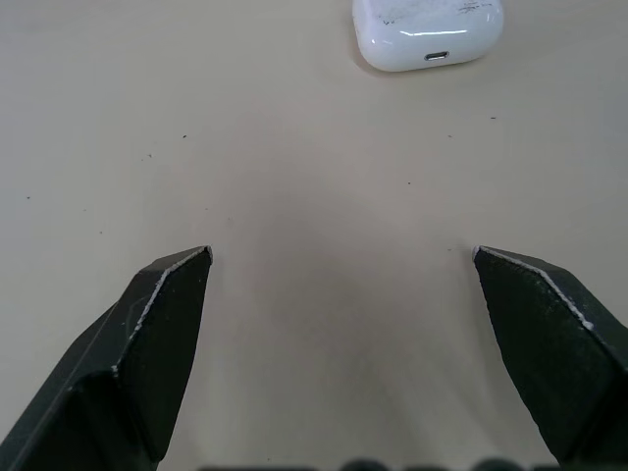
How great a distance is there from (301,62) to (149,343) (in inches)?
4.54

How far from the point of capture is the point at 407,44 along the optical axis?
13.2 centimetres

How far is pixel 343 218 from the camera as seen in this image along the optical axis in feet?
0.377

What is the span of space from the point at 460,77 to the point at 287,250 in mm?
86

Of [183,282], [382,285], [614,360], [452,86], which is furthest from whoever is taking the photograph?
[452,86]

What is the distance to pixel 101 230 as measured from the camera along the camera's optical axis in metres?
0.118

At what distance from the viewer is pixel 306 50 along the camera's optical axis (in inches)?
5.68

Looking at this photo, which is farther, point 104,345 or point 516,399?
point 516,399

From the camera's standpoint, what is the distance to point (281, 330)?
0.101 meters

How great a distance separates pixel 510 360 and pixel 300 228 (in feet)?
0.208

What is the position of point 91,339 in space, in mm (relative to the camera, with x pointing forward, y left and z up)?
(62, 36, -17)

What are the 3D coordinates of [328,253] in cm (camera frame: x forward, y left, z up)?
(11.0, -0.4, -0.5)

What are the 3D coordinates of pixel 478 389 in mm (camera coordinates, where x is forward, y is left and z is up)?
(92, -39, -37)

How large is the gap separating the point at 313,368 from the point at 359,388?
0.040 ft

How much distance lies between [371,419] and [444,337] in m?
0.027

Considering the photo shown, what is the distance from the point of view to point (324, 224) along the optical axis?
114mm

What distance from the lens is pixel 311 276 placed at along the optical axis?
10.7cm

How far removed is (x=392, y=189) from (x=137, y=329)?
0.081 metres

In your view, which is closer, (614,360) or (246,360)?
(614,360)

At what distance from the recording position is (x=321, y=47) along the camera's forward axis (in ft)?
0.478

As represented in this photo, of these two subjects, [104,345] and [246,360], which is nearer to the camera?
[104,345]

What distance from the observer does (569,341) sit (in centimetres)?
6.5

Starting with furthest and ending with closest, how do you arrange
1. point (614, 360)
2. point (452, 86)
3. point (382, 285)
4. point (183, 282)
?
point (452, 86) → point (382, 285) → point (183, 282) → point (614, 360)
